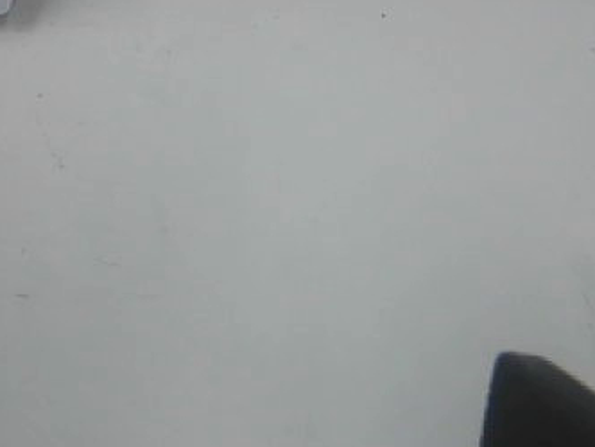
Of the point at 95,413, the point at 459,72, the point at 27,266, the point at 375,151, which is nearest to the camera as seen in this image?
the point at 95,413

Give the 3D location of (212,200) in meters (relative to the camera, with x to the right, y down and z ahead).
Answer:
(-0.043, -0.012, 0.445)

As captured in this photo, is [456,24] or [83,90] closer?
[83,90]

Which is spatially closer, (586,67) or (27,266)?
(27,266)

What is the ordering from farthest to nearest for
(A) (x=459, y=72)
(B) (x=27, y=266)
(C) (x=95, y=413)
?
(A) (x=459, y=72), (B) (x=27, y=266), (C) (x=95, y=413)

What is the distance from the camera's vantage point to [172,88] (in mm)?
493

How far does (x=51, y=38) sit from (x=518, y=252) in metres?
0.287

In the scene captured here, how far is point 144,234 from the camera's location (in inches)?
16.87

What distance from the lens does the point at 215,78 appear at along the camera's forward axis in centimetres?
50.2

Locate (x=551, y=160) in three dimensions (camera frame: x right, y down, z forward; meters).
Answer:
(0.132, -0.033, 0.483)

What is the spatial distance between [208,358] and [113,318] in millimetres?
47

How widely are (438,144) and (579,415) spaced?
1.275ft

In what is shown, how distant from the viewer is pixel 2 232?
0.422m

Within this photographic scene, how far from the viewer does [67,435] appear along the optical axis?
0.362m

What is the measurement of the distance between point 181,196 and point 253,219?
39 millimetres

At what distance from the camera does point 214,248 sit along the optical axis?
16.79 inches

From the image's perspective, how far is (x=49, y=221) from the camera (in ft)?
1.407

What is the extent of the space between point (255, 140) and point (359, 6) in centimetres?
13.5

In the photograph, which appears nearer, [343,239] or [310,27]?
[343,239]

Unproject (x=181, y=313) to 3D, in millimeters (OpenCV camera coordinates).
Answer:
(-52, 40, 402)

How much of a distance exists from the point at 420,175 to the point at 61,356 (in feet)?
0.666

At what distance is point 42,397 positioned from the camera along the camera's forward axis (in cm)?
37.1

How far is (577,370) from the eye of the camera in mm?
403
